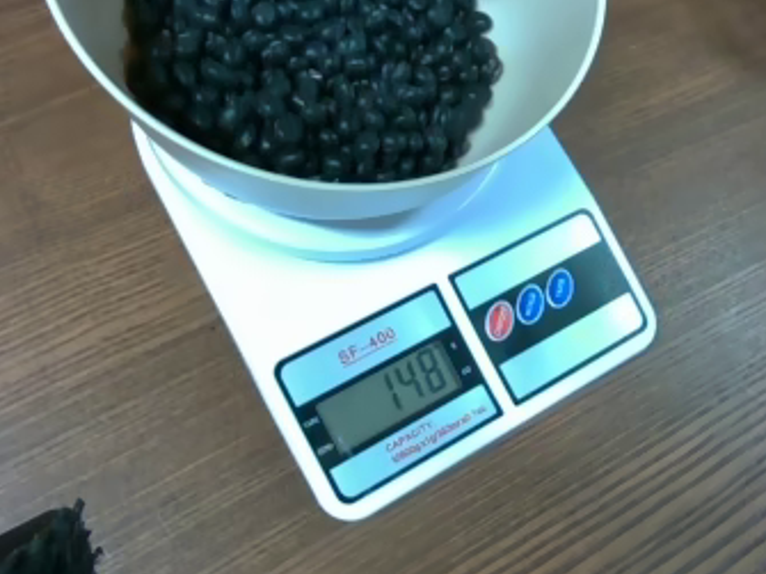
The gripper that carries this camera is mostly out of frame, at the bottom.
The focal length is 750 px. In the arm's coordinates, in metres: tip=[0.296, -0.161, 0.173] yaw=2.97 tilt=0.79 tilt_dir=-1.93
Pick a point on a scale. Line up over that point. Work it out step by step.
Scale: pixel (405, 385)
Where the gripper would land: (353, 539)
Gap right in the picture: about 0.015 m
Gap up in the picture: about 0.054 m
Picture right, in the arm's axes = (cos(yaw), sin(yaw)) = (cos(2.97), sin(2.97)) = (-0.985, 0.171)
Picture up, in the arm's axes = (-sin(yaw), cos(yaw)) = (-0.171, -0.985)
Move = gap right * picture right + gap up * picture up = 0.015 * (-0.985, 0.171) + 0.054 * (-0.171, -0.985) = (-0.024, -0.051) m
New position = tip + move = (0.296, -0.161) + (-0.024, -0.051) = (0.272, -0.212) m
Distance to move = sqrt((-0.024)^2 + (-0.051)^2) = 0.056 m
Lined up to begin with (within 0.02 m)? 0.056 >= 0.02, so no
